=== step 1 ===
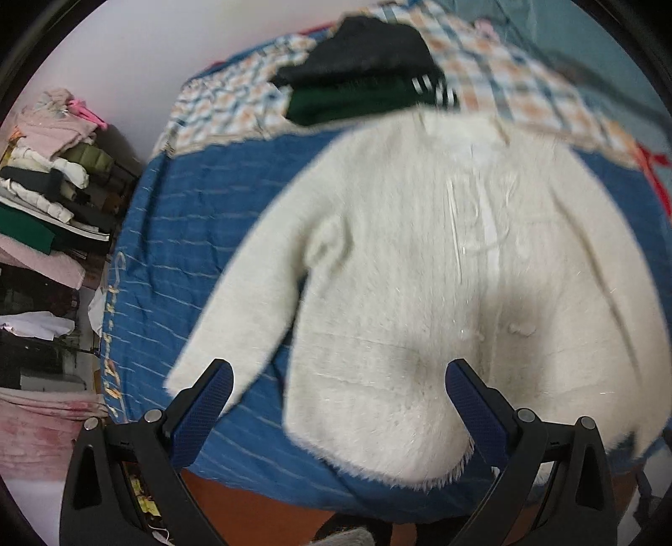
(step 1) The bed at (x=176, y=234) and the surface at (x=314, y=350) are 40 centimetres apart.
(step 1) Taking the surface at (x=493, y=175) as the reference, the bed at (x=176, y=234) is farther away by 20 centimetres.
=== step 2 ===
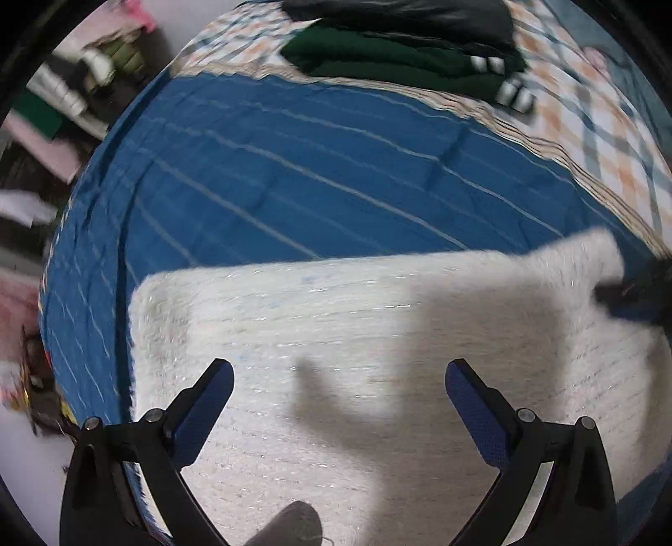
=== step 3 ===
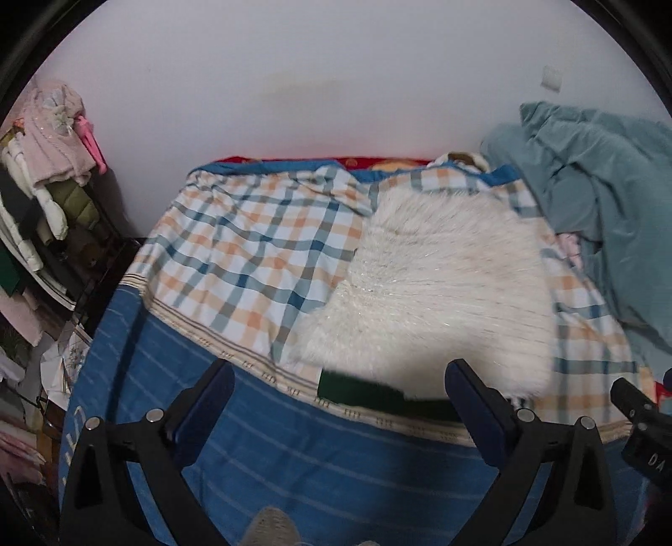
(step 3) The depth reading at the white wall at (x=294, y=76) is 57 centimetres.
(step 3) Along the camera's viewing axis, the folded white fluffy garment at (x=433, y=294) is 27 centimetres out.
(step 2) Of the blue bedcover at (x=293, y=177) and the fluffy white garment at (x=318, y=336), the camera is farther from the blue bedcover.
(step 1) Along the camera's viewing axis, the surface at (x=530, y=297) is 24 centimetres out.
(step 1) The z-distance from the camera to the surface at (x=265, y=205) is 41 centimetres.
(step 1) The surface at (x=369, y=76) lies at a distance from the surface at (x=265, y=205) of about 29 centimetres.
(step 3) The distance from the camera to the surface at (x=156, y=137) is 73 centimetres.
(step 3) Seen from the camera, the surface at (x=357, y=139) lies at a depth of 71 centimetres.
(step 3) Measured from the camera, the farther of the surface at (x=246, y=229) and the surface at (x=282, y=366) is the surface at (x=246, y=229).
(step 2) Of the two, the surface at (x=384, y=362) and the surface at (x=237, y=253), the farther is the surface at (x=237, y=253).
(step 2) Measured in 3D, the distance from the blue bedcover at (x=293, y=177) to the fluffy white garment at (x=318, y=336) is 14 centimetres.
